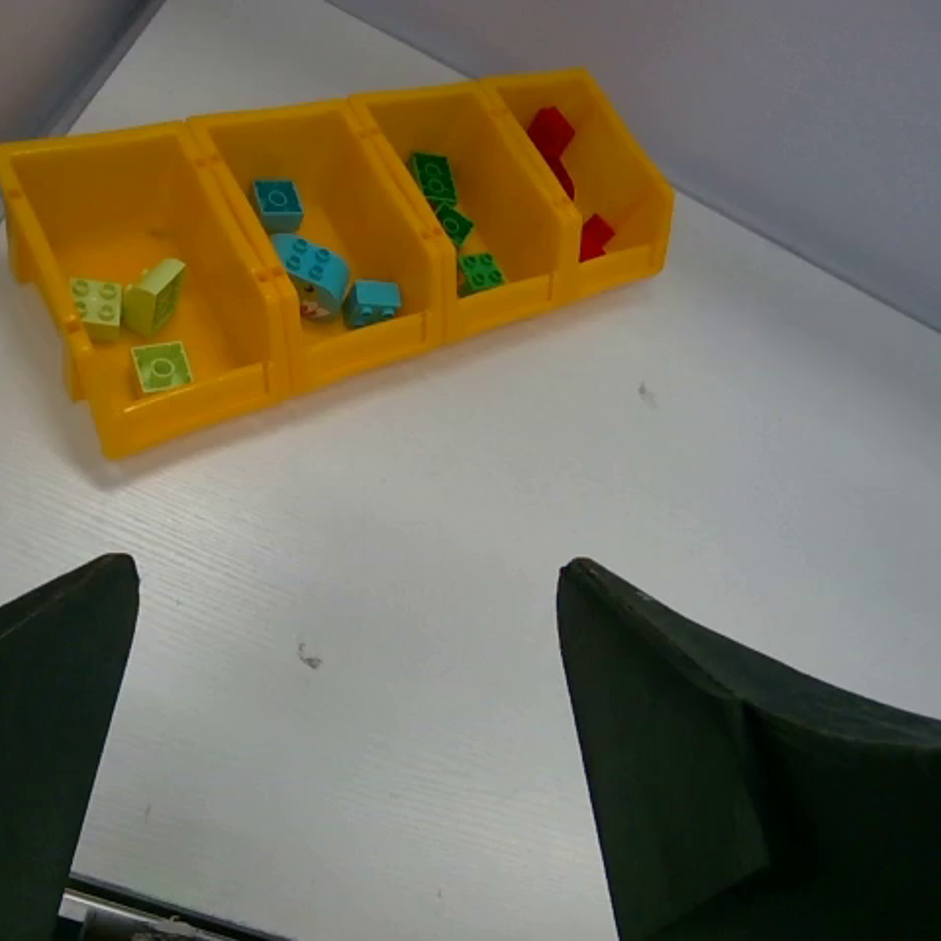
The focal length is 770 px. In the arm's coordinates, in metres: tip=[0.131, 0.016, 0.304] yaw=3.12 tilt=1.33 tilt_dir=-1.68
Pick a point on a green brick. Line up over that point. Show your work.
Green brick: pixel (163, 367)
Where the gripper would land: (177, 735)
Gap right in the image ≈ -0.033 m
Gap up in the image ≈ 0.207 m
Image right, in the arm's axes = (cos(yaw), sin(yaw)) = (cos(3.12), sin(3.12)) = (-1.000, 0.022)
Image up, in the arm's axes = (-sin(yaw), cos(yaw)) = (-0.022, -1.000)
Move = gap right * image right + gap up * image up = -0.033 * (-1.000, 0.022) + 0.207 * (-0.022, -1.000) = (0.028, -0.208) m
Target = tip + move = (0.131, 0.016) + (0.028, -0.208) = (0.159, -0.192) m
Length of the move = sqrt(0.028^2 + (-0.208)^2) = 0.210 m
Lined up before the move (within 0.02 m)? 0.210 >= 0.02, so no
